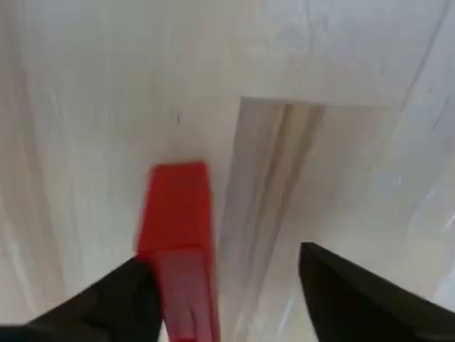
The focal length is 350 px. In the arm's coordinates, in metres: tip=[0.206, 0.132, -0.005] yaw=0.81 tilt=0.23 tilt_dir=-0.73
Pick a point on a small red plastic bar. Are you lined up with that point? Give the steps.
Small red plastic bar: at (175, 238)
Going straight down, the gripper lands at: (233, 240)
Gap right in the picture ≈ -0.016 m
Gap up in the picture ≈ 0.024 m
Picture right, in the arm's axes = (cos(yaw), sin(yaw)) = (cos(0.81), sin(0.81)) = (0.689, 0.724)
Picture up, in the arm's axes = (-sin(yaw), cos(yaw)) = (-0.724, 0.689)
Move = gap right × picture right + gap up × picture up = -0.016 × (0.689, 0.724) + 0.024 × (-0.724, 0.689) = (-0.028, 0.005) m
New position = tip + move = (0.206, 0.132) + (-0.028, 0.005) = (0.178, 0.137) m
Distance to move = √((-0.028)² + 0.005²) = 0.028 m
Lined up (within 0.02 m)? 0.028 ≥ 0.02, so no
